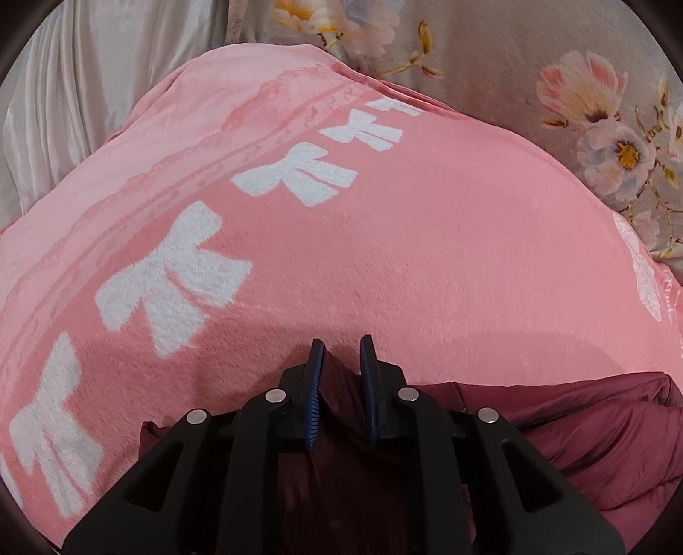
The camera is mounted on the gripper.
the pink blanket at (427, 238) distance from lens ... 0.206 metres
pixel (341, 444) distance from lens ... 0.092 metres
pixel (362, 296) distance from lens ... 0.158 metres
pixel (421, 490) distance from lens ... 0.041 metres
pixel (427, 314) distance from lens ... 0.158 metres
